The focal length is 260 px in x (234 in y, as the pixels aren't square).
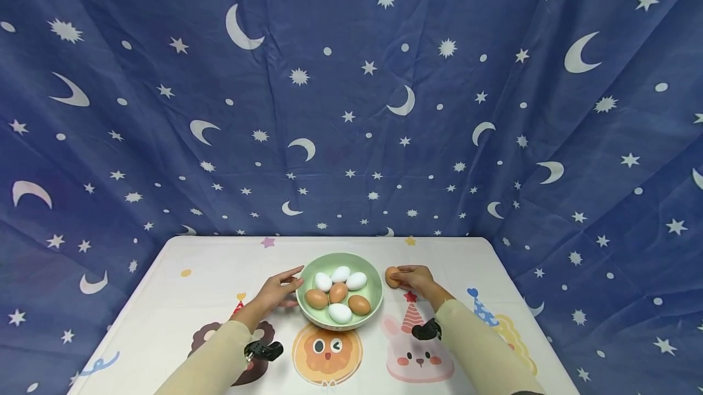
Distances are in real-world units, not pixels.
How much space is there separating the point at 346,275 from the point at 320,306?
0.105m

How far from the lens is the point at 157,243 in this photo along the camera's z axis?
0.755 m

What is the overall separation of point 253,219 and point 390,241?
0.437 meters

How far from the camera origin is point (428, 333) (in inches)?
20.02

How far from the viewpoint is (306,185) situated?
26.91 inches

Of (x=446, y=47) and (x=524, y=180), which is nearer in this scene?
(x=446, y=47)

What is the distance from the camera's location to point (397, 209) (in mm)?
785

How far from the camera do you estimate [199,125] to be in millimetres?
544

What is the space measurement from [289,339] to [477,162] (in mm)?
660

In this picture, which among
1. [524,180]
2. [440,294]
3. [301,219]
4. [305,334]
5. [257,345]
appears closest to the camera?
[257,345]

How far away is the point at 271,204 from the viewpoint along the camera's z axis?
2.437ft

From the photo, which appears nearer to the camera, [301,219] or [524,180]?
[524,180]

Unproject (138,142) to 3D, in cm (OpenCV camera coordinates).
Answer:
(-45.7, -13.3, 56.4)

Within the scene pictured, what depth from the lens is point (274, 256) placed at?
752mm

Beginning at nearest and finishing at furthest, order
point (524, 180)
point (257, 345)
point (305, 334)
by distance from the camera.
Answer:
point (257, 345), point (305, 334), point (524, 180)

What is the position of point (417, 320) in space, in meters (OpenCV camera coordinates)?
(0.160, 0.333, 0.641)

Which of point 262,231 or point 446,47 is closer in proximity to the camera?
point 446,47

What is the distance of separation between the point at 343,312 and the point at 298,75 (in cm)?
56.8

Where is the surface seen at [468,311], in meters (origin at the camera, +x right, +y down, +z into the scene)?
(0.211, 0.228, 0.471)

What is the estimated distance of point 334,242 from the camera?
819mm

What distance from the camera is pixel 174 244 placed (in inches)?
30.82

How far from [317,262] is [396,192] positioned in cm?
30.2

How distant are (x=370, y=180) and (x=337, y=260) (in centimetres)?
25.3
